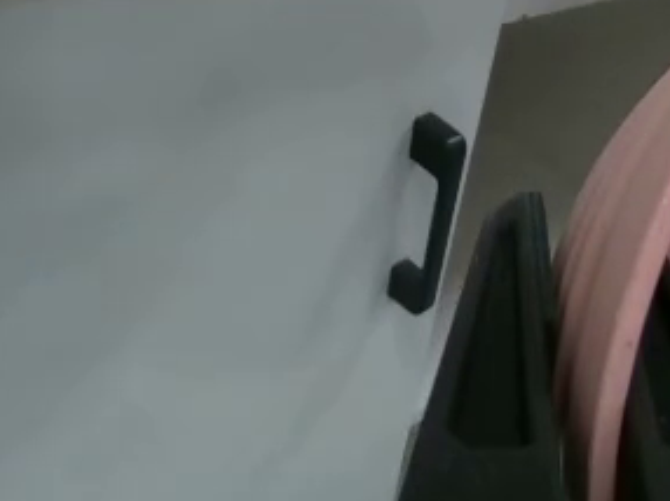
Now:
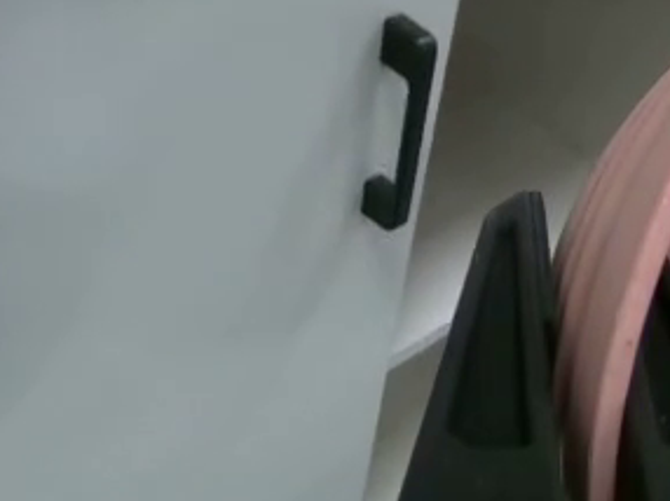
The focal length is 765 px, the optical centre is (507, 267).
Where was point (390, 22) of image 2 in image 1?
[419, 121]
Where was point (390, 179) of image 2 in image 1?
[417, 265]
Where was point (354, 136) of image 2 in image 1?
[384, 225]
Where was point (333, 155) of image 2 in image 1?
[365, 241]
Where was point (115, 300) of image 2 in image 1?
[155, 400]
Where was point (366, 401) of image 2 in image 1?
[388, 462]
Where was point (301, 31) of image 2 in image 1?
[336, 138]
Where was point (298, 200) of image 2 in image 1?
[329, 288]
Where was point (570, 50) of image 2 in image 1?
[581, 94]
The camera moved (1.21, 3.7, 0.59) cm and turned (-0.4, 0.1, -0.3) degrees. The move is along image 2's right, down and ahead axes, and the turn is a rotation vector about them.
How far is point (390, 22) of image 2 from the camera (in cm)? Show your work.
Match in image 1: (419, 121)
Lens distortion: small
Without the rotation = (419, 121) rotated by (0.4, -0.1, 0.3) degrees = (418, 115)
Disparity in y = 115 - 22 = 93 px
Pixels from centre = 115 - 267 = -152 px
Depth = (focal length * move down - pixels from centre * move ahead) / disparity = (765 * 3.7 - (-152) * 0.59) / 93 = (2830.5 - (-89.68)) / 93 = 2920.18 / 93 = 31.4 cm
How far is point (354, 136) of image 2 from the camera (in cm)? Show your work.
Match in image 1: (384, 225)
Lens distortion: small
Without the rotation = (384, 225) rotated by (0.4, -0.1, 0.3) degrees = (383, 219)
Disparity in y = 219 - 136 = 83 px
Pixels from centre = 219 - 267 = -48 px
Depth = (focal length * move down - pixels from centre * move ahead) / disparity = (765 * 3.7 - (-48) * 0.59) / 83 = (2830.5 - (-28.32)) / 83 = 2858.82 / 83 = 34.4 cm
